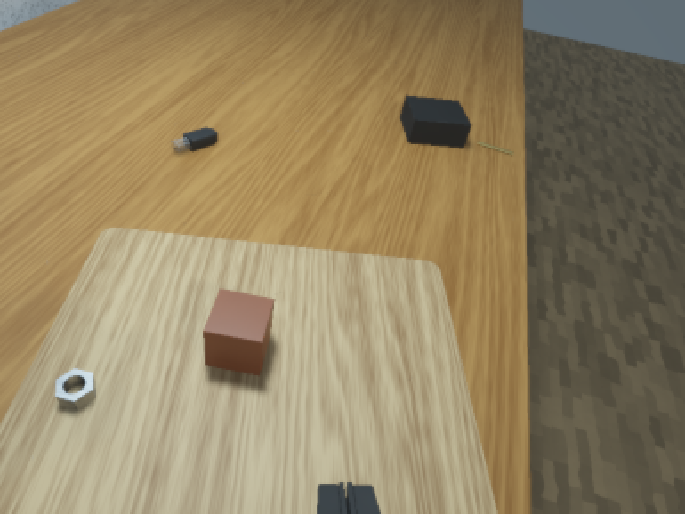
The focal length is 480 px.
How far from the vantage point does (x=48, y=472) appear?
235 millimetres

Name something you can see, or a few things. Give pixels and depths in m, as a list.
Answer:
- block (239, 331): 0.279 m
- nut (73, 381): 0.269 m
- box (435, 121): 0.541 m
- plug (196, 139): 0.469 m

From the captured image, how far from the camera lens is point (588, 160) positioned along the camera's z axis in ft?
8.575

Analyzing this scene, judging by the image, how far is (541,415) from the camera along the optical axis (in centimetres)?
139.8

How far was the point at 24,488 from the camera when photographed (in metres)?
0.227

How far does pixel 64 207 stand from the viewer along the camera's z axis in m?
0.385

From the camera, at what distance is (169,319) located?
1.050 ft

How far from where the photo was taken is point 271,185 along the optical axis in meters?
0.454
